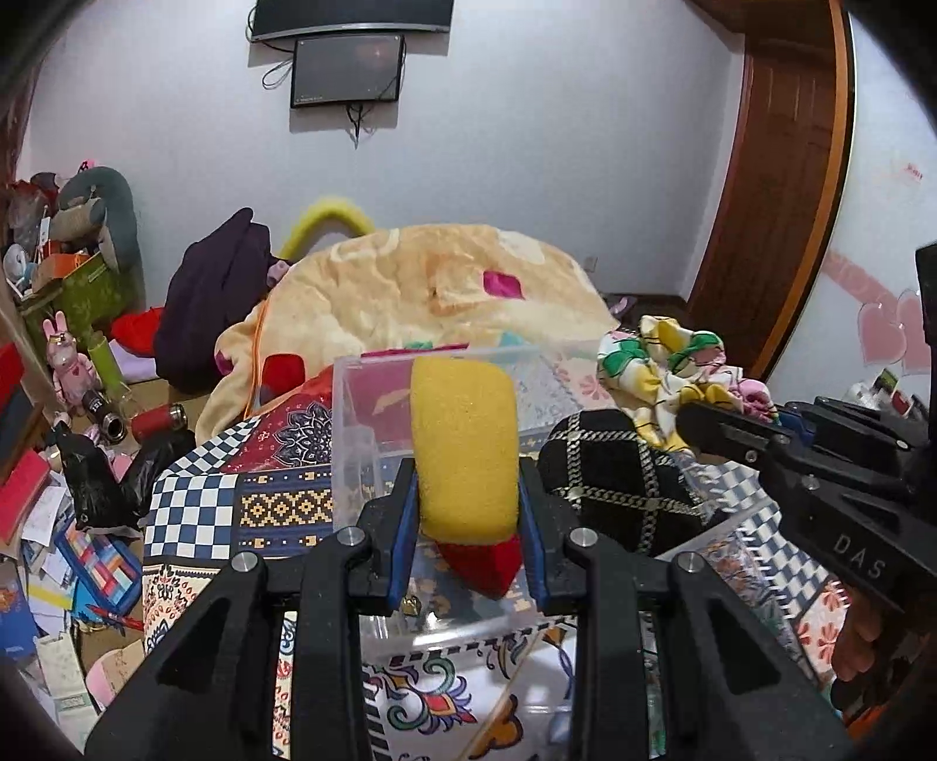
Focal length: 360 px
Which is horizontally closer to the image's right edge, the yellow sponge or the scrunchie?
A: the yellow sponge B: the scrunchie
B
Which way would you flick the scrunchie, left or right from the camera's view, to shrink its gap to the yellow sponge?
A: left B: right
A
